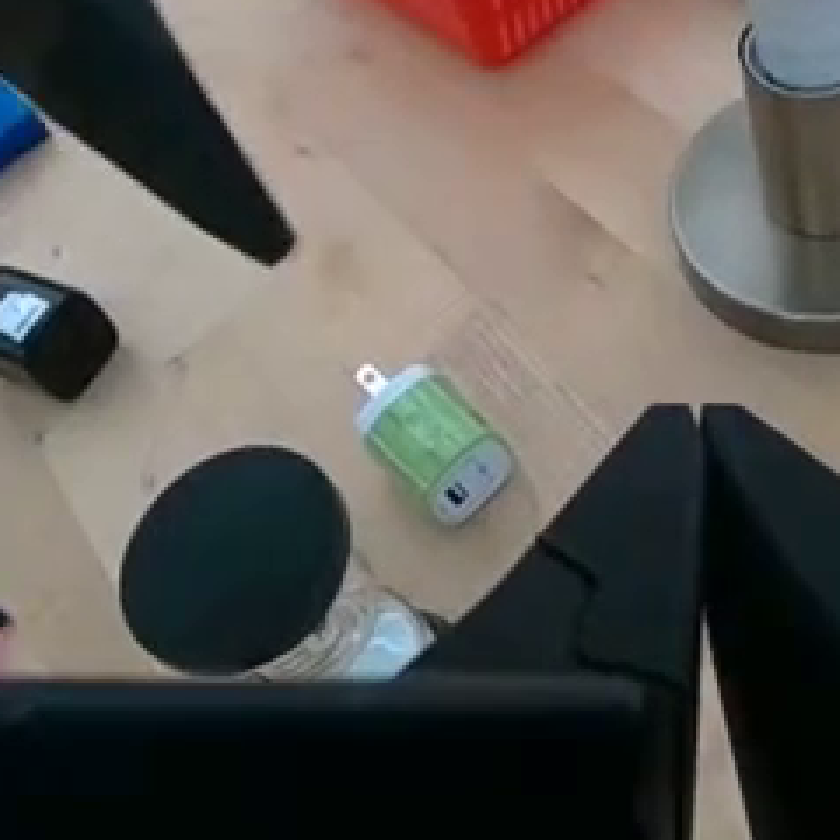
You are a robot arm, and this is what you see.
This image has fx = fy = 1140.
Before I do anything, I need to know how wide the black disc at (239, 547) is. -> 4.5 cm.
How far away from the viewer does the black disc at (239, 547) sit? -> 22.0 cm.
